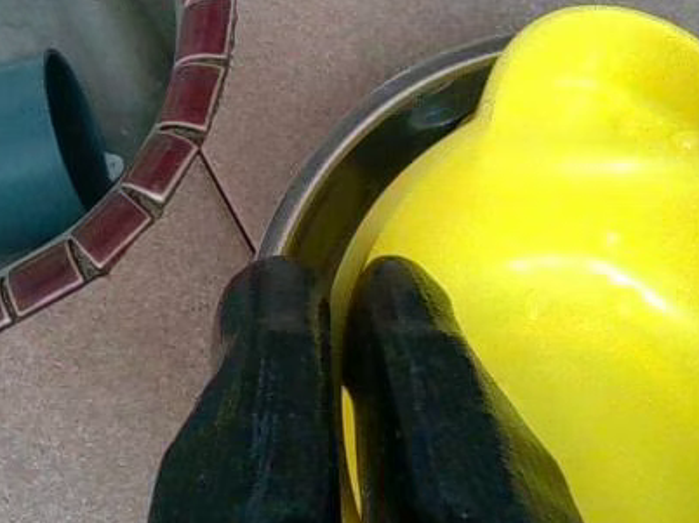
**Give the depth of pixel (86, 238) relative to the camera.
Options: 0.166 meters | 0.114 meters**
0.166 meters

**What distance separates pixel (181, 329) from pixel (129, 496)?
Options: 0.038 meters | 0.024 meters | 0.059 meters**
0.038 meters

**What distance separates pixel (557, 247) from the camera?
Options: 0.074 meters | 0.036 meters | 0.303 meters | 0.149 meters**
0.149 meters

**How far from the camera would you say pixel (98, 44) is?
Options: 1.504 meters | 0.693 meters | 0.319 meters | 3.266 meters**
0.319 meters

